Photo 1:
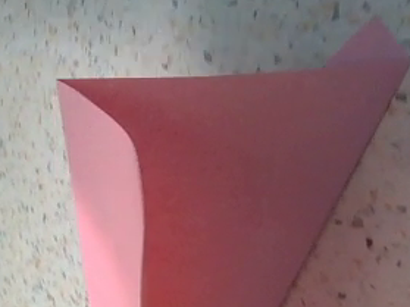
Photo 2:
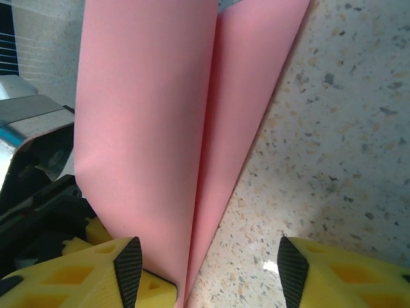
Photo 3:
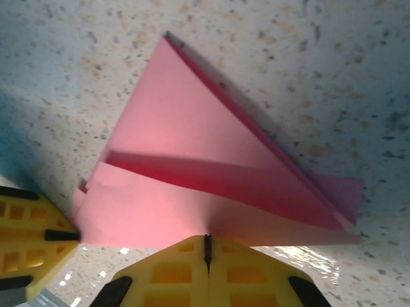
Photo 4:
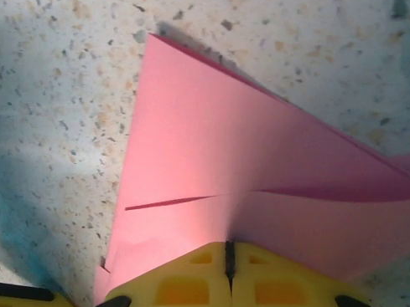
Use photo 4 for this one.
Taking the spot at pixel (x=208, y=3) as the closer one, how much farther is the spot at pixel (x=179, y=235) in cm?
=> about 3.2 cm
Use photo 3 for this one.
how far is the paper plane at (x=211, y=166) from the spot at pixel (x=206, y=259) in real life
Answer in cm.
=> about 2.9 cm
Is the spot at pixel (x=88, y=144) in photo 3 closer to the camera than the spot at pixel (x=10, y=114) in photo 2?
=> no
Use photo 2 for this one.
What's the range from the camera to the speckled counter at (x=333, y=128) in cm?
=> about 8.7 cm
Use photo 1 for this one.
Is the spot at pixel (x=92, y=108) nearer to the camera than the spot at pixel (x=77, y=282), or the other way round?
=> the spot at pixel (x=92, y=108)
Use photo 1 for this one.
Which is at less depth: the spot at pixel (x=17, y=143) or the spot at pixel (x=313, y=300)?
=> the spot at pixel (x=313, y=300)
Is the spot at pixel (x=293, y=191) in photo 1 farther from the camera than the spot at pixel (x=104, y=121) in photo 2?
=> yes
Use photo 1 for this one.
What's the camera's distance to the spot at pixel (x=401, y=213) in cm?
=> about 13.8 cm
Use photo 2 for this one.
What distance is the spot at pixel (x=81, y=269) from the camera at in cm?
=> about 7.1 cm
